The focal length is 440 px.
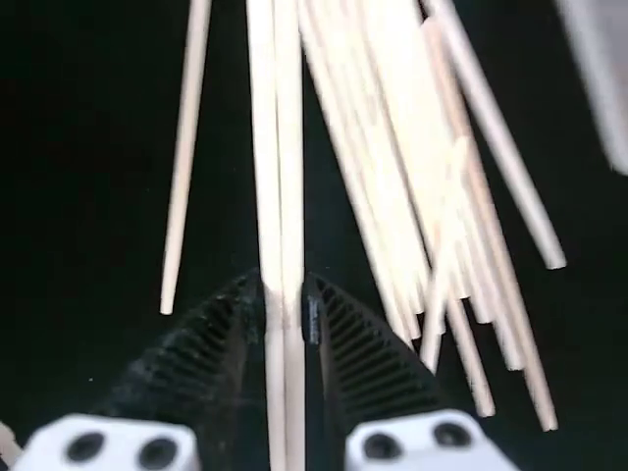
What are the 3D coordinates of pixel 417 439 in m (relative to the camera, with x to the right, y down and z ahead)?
(0.019, 0.036, 0.076)

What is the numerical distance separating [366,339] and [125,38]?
13.6cm

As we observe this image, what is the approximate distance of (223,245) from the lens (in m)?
0.178

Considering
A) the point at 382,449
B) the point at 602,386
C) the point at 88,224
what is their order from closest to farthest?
1. the point at 382,449
2. the point at 88,224
3. the point at 602,386

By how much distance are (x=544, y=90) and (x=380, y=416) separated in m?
0.160

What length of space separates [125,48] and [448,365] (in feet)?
0.608

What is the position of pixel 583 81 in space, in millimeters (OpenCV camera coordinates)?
(114, -61, 185)

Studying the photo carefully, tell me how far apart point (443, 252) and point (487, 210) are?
26 mm

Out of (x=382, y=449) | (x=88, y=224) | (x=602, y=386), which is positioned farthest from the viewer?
(x=602, y=386)

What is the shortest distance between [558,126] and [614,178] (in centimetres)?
3.7

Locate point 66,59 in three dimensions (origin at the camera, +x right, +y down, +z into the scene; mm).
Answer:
(-87, -61, 160)

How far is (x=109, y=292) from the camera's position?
6.93 inches

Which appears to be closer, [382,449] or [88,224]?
[382,449]

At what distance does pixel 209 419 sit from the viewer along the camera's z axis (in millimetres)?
83

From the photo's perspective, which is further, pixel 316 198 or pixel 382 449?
pixel 316 198

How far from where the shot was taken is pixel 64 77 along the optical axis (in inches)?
6.33

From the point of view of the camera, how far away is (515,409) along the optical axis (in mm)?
211

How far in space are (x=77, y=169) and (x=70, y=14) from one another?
0.054 metres

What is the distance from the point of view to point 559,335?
207mm

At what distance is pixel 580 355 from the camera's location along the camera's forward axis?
0.210m

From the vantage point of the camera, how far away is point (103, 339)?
179 mm

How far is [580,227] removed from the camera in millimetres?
198

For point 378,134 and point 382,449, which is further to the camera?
point 378,134
